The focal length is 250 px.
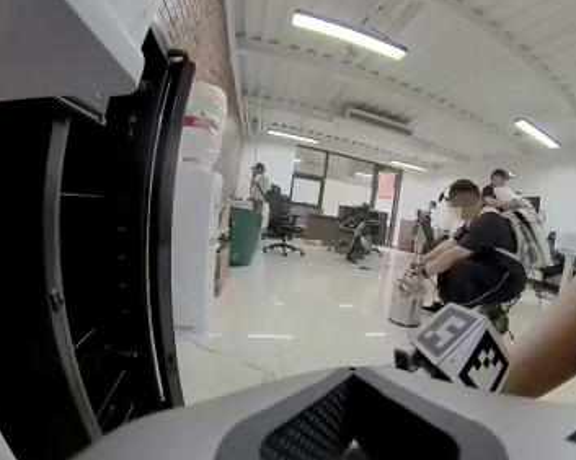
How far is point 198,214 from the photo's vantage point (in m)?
1.403

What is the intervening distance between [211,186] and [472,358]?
142.0cm

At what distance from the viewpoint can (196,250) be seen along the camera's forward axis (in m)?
1.428

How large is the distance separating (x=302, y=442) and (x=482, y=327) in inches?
7.05

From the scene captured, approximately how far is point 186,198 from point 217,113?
51.0 centimetres

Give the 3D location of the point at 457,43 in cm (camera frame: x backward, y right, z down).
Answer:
(-182.6, 160.0, -197.0)

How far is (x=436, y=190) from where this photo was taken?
4249 millimetres

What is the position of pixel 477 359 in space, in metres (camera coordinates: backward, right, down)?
(-0.145, 0.149, 0.105)

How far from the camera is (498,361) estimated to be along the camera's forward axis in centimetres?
14.7

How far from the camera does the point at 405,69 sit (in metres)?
2.536

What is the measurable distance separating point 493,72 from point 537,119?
1.164m

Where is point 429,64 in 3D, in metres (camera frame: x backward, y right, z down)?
(-2.289, 1.537, -1.975)

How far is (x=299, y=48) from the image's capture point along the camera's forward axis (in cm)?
274.0

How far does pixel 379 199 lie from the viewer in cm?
444.2

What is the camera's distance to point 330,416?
79 millimetres

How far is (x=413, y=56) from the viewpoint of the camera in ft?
7.441
